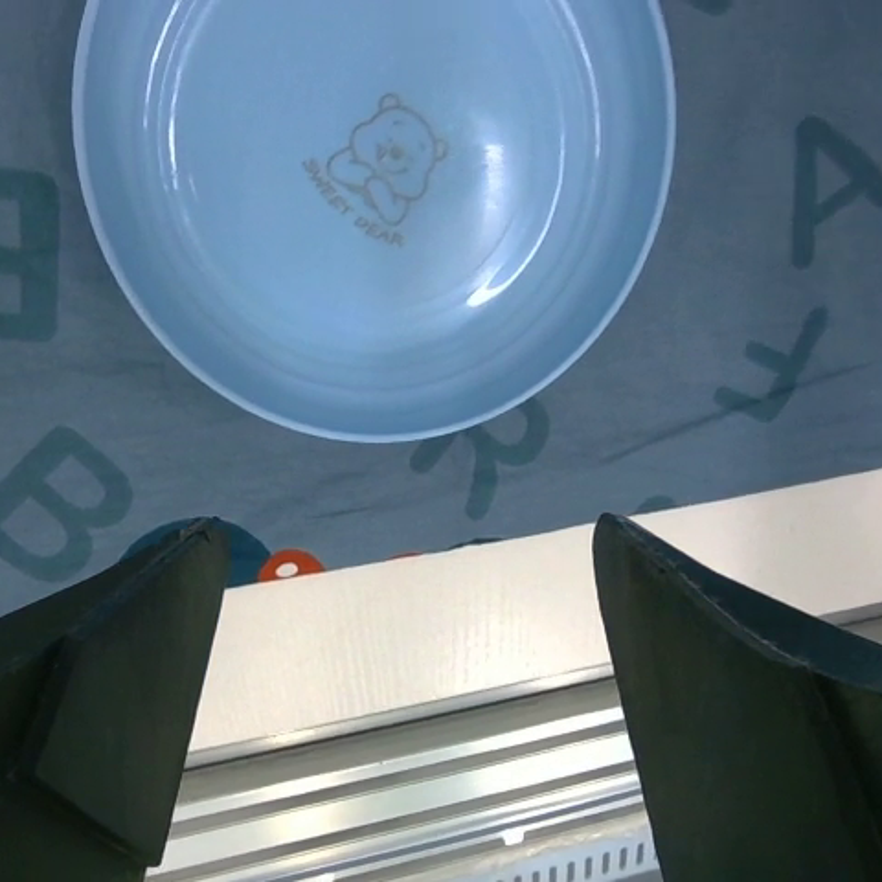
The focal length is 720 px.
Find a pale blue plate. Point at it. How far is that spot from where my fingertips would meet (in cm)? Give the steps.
Where the fingertips would meet: at (407, 534), depth: about 14.9 cm
Pale blue plate: at (375, 204), depth: about 26.1 cm
Forward = object depth - fingertip depth = 26.1 - 14.9 = 11.2 cm
Right of the fingertips: about -1.1 cm
Down from the fingertips: about -10.5 cm
Total distance = sqrt(forward^2 + right^2 + down^2) = sqrt(11.2^2 + (-1.1)^2 + (-10.5)^2) = 15.4 cm
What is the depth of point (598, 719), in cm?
38.0
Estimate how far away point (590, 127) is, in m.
0.260
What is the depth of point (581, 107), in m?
0.258
